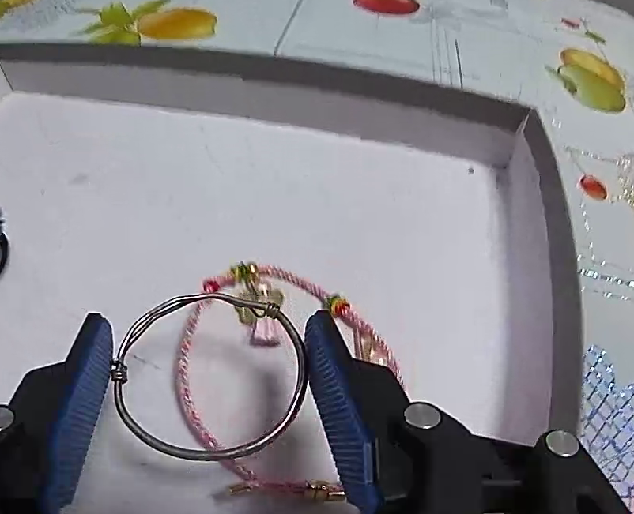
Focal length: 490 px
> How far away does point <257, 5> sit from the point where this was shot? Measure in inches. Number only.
12.4
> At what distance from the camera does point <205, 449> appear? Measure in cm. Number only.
13.6
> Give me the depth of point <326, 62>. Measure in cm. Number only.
19.7
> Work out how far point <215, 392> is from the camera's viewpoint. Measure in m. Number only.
0.147
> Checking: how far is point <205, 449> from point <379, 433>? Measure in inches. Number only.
2.9
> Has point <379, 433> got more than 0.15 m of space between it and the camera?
No.
